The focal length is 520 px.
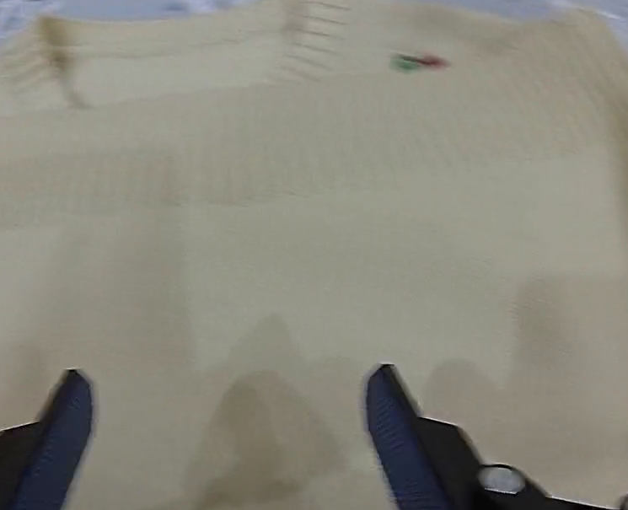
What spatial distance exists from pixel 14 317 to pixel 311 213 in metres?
0.132

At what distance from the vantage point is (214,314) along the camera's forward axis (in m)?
0.198

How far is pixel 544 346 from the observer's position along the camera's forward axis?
18.6 cm

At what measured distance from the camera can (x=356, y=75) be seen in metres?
0.234

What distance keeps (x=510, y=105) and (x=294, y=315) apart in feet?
0.449

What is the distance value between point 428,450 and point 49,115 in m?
0.228

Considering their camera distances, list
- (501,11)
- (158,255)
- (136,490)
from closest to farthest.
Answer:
(136,490)
(158,255)
(501,11)

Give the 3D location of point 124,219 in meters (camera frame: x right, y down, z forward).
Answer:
(-0.079, -0.015, 0.210)

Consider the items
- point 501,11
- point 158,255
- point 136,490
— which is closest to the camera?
point 136,490

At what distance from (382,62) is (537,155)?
8.5cm

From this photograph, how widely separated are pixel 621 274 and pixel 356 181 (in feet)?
0.393

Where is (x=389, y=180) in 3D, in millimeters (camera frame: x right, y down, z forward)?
(32, -30, 214)

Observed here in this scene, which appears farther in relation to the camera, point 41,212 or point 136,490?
point 41,212

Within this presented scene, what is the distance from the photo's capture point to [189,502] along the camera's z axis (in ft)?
0.572

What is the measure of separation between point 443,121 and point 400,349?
103 millimetres

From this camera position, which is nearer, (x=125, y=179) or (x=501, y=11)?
(x=125, y=179)

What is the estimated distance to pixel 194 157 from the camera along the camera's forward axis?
0.218 metres

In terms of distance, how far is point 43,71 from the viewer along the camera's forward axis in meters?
0.237

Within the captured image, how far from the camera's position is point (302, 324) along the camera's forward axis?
0.646 feet

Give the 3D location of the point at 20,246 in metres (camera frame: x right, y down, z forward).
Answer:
(-0.128, -0.004, 0.204)

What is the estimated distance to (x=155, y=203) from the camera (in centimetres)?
21.2

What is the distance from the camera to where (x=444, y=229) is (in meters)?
0.206

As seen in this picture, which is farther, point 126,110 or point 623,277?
point 126,110
